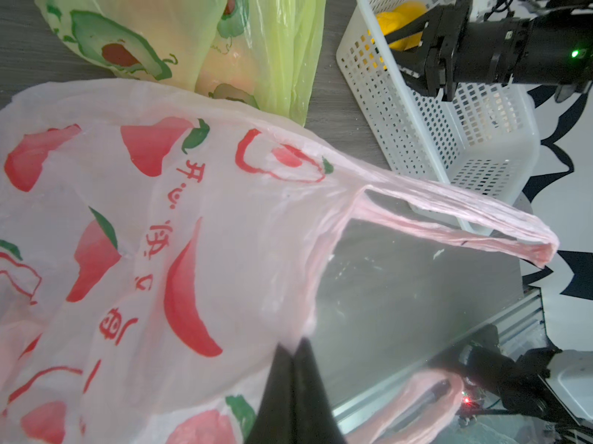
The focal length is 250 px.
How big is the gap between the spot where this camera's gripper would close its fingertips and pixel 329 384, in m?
0.303

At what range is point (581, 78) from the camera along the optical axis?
0.228m

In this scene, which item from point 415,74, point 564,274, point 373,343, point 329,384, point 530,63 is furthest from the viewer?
point 564,274

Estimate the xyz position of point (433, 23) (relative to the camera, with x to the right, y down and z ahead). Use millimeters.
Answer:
(147, -201, 265)

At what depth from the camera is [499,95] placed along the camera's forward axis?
42.7 centimetres

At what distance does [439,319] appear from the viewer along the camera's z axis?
1.496 feet

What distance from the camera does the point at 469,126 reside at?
0.479 metres

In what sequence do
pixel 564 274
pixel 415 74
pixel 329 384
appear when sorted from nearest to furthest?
pixel 415 74 → pixel 329 384 → pixel 564 274

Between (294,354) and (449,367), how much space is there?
0.510 metres

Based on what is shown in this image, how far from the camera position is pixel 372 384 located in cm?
38.4

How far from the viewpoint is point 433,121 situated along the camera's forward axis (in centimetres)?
45.6

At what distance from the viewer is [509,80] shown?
25.4 centimetres

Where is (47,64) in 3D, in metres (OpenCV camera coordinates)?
(-0.226, -0.134, 0.214)

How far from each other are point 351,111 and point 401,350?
0.363 m

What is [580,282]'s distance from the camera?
56.8 cm

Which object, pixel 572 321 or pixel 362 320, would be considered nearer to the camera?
pixel 362 320

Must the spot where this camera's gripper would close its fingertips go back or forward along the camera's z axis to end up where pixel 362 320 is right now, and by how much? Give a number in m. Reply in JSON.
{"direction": "forward", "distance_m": 0.282}

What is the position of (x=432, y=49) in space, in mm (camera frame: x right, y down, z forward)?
(146, -174, 265)

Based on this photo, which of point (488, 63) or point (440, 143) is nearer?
point (488, 63)

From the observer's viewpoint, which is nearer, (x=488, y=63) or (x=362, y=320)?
(x=488, y=63)

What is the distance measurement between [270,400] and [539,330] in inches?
32.52

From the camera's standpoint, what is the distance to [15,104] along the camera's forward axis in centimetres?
18.9

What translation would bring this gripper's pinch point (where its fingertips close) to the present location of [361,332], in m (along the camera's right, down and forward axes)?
(0.098, 0.105, 0.279)

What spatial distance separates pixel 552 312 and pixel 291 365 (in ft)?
2.731

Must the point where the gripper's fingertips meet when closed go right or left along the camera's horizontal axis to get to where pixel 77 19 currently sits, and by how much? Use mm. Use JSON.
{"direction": "left", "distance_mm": 137}

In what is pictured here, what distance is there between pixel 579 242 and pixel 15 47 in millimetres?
946

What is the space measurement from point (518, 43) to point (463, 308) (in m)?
0.413
